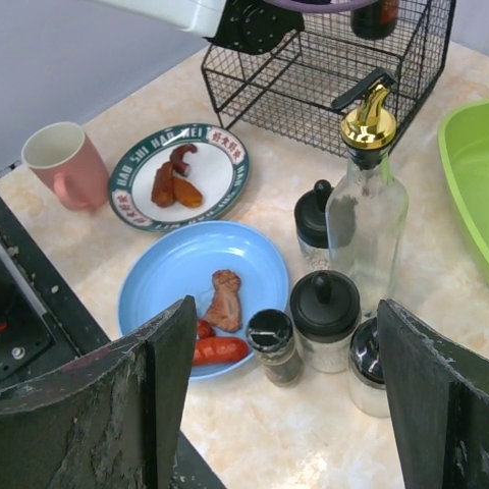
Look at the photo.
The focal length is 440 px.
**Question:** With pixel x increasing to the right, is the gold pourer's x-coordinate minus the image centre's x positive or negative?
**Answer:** Positive

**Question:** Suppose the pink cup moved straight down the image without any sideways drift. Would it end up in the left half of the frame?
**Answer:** Yes

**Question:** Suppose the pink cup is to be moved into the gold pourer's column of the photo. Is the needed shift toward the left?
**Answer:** No

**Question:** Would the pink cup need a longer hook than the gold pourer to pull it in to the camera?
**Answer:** Yes

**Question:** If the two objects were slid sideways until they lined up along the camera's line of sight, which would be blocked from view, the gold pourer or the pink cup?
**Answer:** The pink cup

